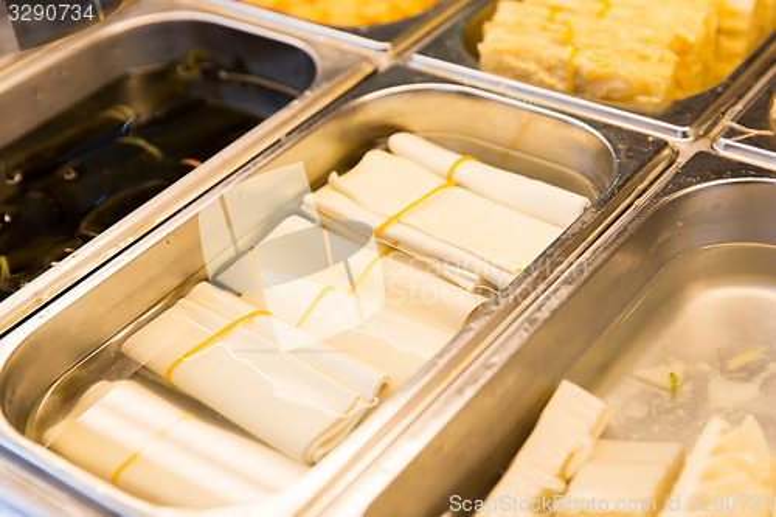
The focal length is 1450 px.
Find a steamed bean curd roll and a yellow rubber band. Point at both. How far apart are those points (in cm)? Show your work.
Steamed bean curd roll: at (360, 306), depth ≈ 76.7 cm
Yellow rubber band: at (210, 342), depth ≈ 74.2 cm
Offset in the image plane ≈ 7.9 cm
Depth offset = 76.7 - 74.2 = 2.5 cm
Distance = √(offset in the image plane² + depth offset²) = √(7.9² + 2.5²) = 8.3 cm
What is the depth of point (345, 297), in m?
0.770
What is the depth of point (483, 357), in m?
0.692
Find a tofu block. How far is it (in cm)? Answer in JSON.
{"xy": [616, 489], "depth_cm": 66.7}
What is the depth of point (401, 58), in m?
0.930
